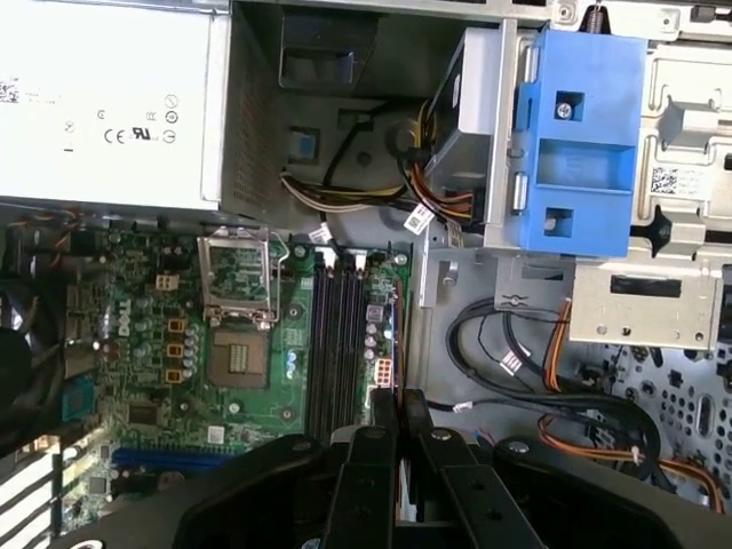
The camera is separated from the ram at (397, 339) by 32.2 cm.
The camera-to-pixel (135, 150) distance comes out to 17.7 cm.
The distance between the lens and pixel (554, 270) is 28.3 cm.
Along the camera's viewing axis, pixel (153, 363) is 32.7 cm out.
